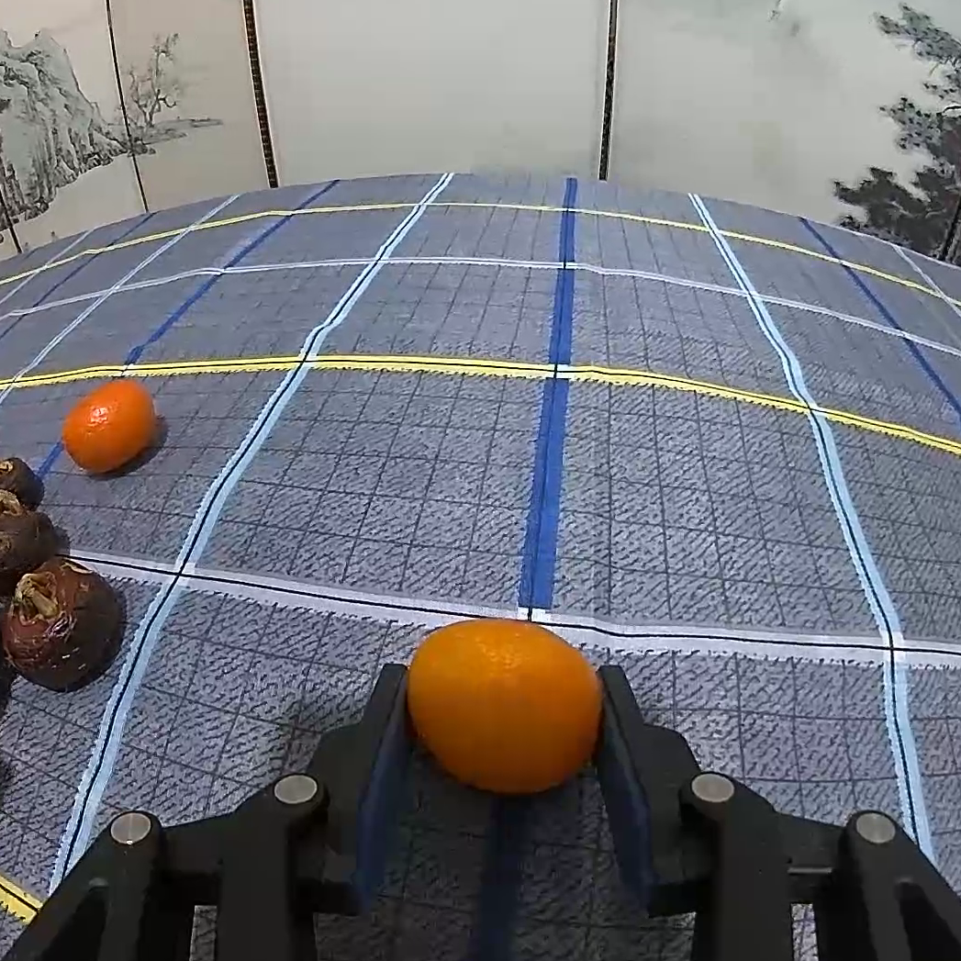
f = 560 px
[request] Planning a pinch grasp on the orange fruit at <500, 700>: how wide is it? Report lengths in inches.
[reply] about 1.4 inches
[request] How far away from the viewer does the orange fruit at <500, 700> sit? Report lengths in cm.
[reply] about 9.5 centimeters
